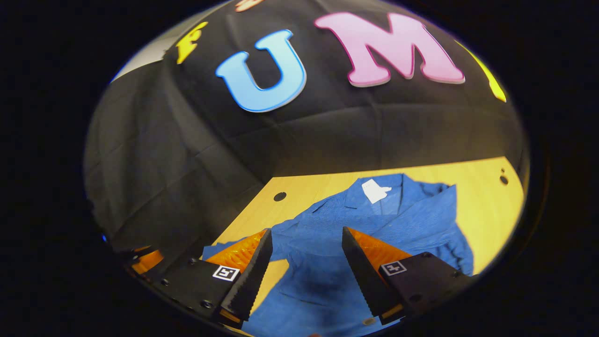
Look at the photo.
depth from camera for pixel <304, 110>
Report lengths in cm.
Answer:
About 43.4cm
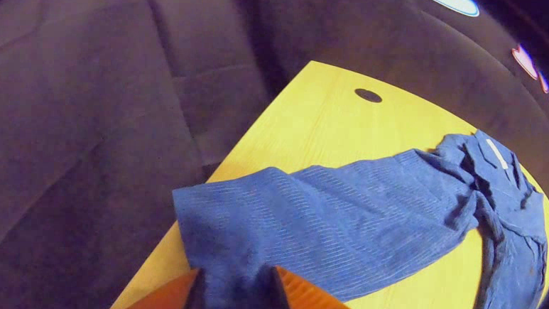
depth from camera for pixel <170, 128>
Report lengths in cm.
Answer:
About 56.1cm
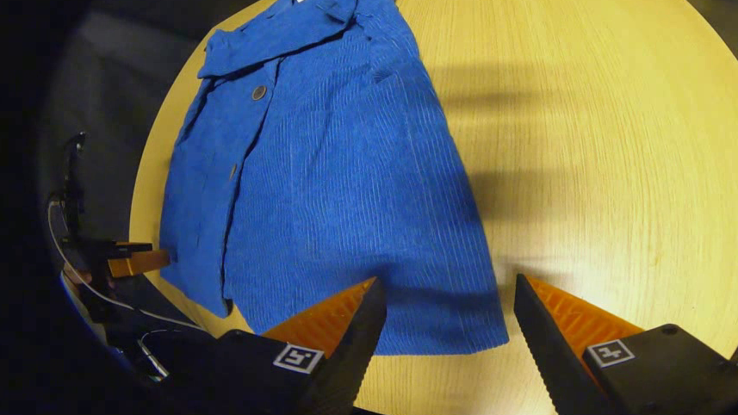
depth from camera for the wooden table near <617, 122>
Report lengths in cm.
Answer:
About 12.2cm
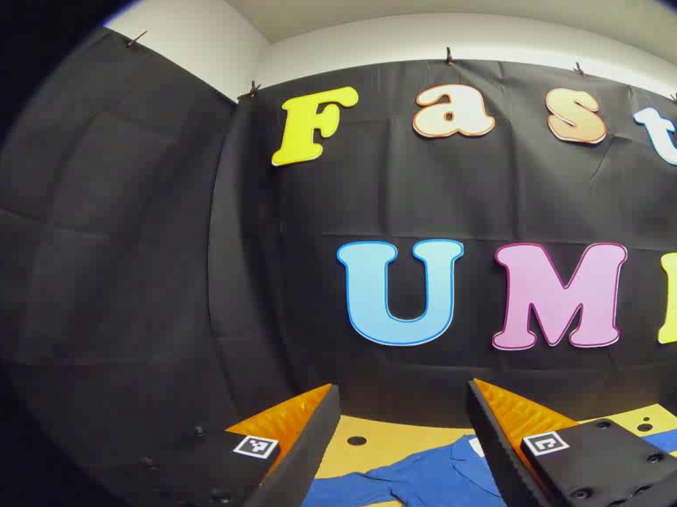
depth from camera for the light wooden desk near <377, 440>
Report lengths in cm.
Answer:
About 63.9cm
